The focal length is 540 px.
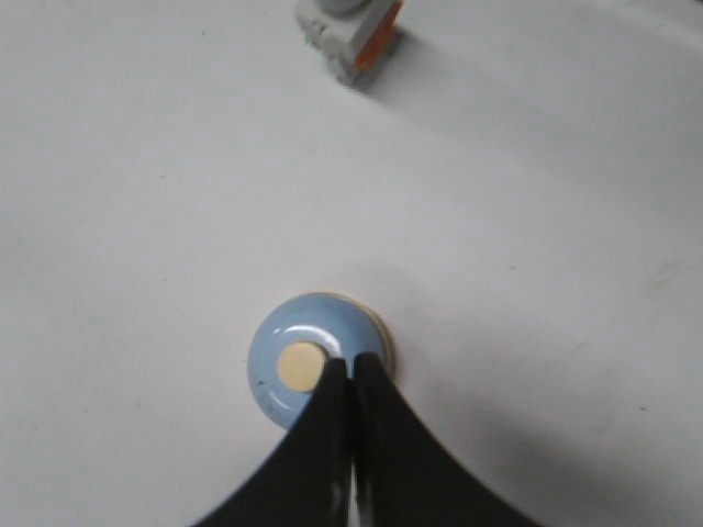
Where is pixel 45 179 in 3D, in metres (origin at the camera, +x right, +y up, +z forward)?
(-0.156, 0.037, 0.281)

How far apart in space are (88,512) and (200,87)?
0.211m

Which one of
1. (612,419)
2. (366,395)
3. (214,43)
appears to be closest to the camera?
(366,395)

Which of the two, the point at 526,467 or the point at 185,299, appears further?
the point at 185,299

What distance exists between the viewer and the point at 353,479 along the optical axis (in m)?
0.092

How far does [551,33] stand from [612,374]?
16.2 cm

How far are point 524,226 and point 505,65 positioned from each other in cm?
8.0

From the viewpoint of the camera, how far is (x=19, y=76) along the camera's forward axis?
0.959 ft

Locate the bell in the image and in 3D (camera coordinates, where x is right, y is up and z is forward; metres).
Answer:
(297, 368), at (-0.020, -0.046, 0.210)

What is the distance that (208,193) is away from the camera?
271mm

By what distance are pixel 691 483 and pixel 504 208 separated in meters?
0.138

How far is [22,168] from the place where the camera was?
284 millimetres

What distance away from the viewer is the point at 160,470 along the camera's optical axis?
0.250 metres

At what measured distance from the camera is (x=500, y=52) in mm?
265

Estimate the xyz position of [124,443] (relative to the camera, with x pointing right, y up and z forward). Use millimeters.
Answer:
(-104, -89, 254)

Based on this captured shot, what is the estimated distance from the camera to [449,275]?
0.820 ft

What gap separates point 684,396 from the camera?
0.754ft

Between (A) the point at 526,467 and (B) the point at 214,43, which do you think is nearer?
(A) the point at 526,467
